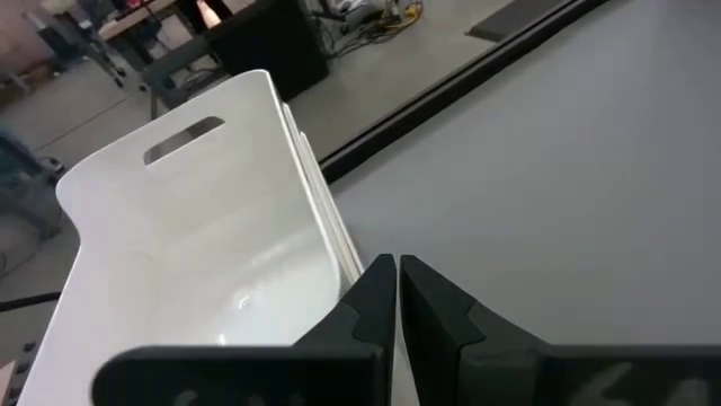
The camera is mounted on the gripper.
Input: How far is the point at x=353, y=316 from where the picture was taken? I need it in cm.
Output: 6.8cm
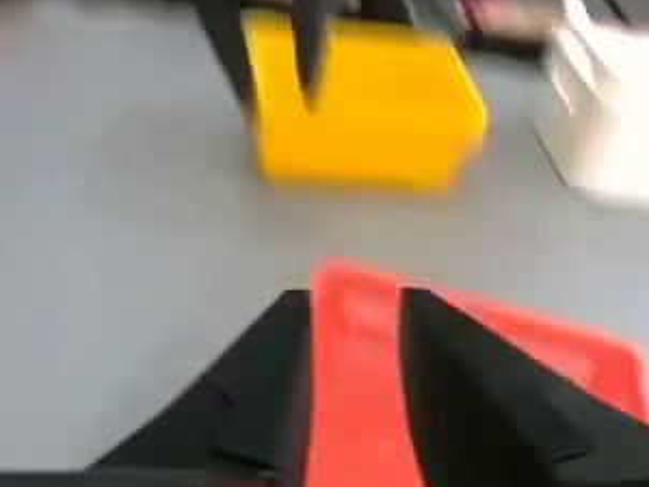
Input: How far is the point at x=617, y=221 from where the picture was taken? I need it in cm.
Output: 48.0cm
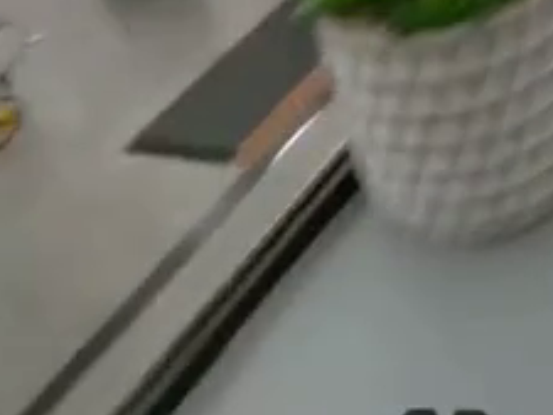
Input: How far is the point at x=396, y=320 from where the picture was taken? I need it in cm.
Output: 43.1cm
